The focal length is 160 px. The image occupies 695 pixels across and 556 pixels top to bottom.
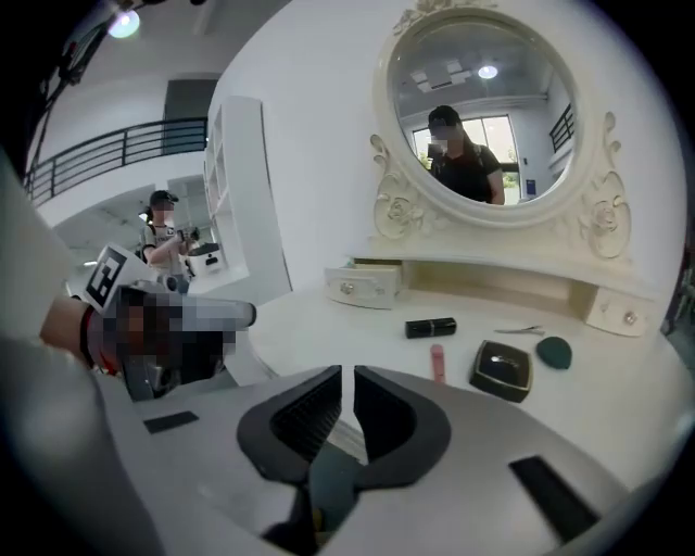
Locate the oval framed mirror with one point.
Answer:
(482,102)

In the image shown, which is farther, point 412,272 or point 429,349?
point 412,272

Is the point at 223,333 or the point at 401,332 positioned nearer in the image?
the point at 223,333

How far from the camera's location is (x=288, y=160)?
68.3cm

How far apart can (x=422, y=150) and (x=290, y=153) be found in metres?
0.644

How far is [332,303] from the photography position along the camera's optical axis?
14.70 inches

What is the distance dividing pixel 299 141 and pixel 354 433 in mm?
944

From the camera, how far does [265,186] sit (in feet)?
2.704

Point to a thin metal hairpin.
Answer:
[519, 330]

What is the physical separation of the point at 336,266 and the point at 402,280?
1.284 feet

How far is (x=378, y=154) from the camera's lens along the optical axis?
381mm

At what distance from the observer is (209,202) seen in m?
1.131

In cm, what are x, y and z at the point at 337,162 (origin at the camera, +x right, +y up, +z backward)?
(-3.8, 44.2, -52.4)

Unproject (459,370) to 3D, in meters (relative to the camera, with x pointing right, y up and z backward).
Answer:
(0.128, -0.101, -0.153)

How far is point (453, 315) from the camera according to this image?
0.828 feet

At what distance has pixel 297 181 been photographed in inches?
27.49

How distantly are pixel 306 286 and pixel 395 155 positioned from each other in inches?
17.85

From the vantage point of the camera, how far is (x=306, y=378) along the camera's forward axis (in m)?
0.088

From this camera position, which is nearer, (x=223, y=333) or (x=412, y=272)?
(x=223, y=333)
